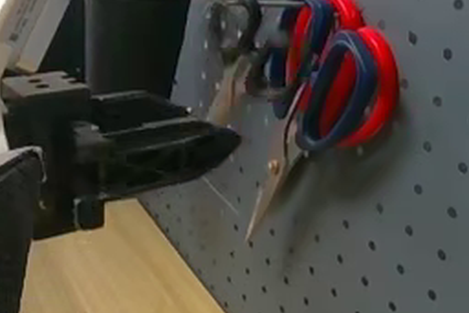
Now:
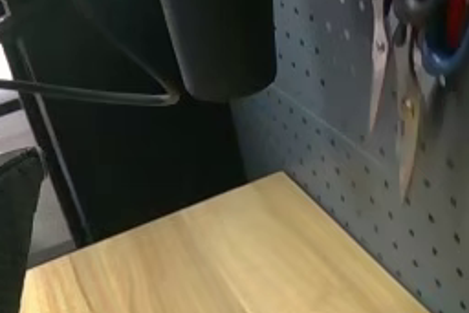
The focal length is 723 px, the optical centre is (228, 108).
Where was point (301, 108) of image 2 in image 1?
hidden
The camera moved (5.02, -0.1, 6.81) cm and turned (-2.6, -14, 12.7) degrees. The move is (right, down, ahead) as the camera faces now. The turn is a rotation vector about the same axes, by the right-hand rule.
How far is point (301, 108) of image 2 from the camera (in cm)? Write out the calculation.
In image 1: hidden, so can't triangulate
Depth ≈ 54.9 cm
